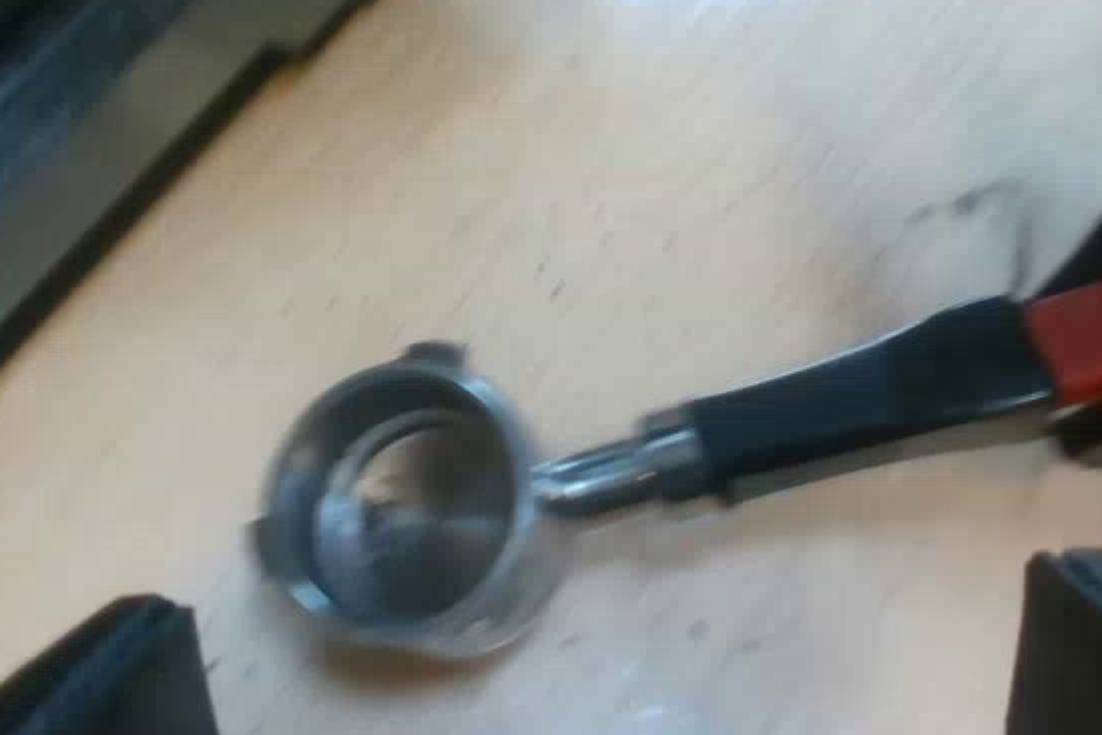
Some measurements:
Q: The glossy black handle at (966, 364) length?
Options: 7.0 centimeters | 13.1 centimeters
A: 7.0 centimeters
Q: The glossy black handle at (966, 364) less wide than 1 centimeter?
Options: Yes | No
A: No
